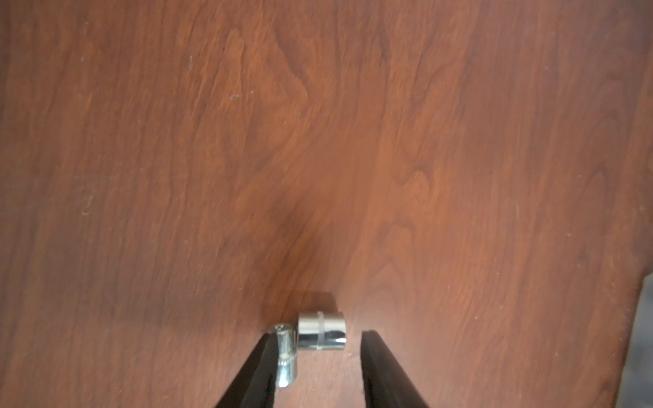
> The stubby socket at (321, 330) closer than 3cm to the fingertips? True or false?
true
